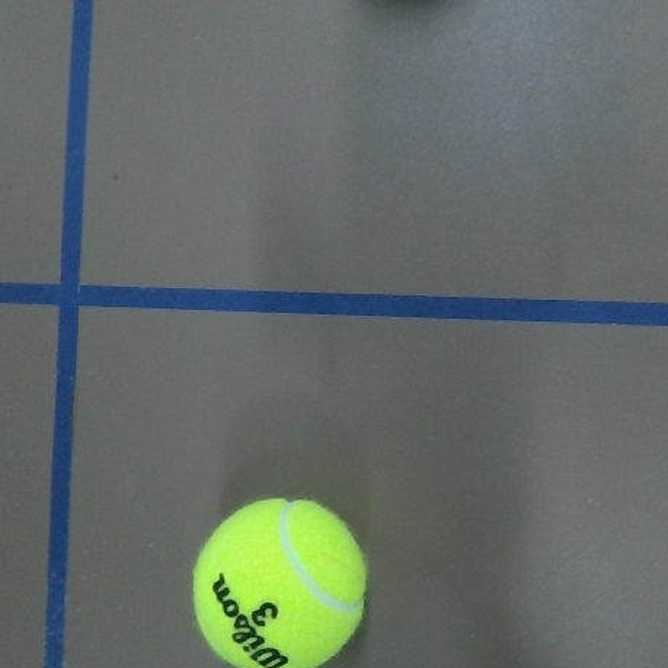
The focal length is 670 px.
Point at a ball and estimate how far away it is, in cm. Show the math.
Location: (280, 571)
Edges: (194, 588), (364, 588)
Apparent size = 364 − 194 = 170 px
Physical size ≈ 6.5 cm
Depth = focal length × physical size / apparent size = 670 × 6.5 / 170 = 25.6 cm
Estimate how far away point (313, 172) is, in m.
0.311
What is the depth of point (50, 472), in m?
0.324
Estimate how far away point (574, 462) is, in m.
0.300
